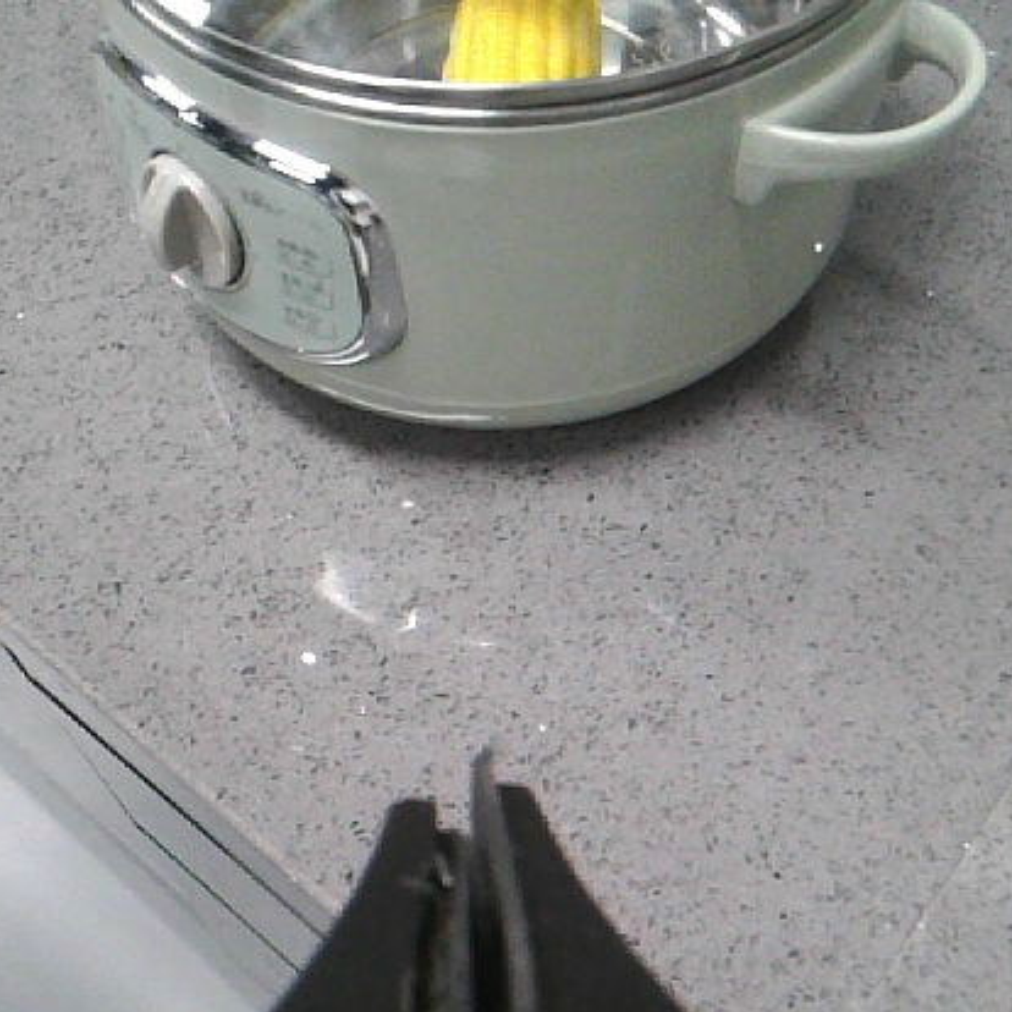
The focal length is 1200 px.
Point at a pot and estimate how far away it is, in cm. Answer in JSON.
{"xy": [436, 250], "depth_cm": 31.4}
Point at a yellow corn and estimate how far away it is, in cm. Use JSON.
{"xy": [556, 50], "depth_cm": 36.5}
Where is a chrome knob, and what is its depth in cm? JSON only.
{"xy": [187, 221], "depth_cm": 33.7}
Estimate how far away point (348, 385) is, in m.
0.368
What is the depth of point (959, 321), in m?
0.426
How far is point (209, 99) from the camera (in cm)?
31.1
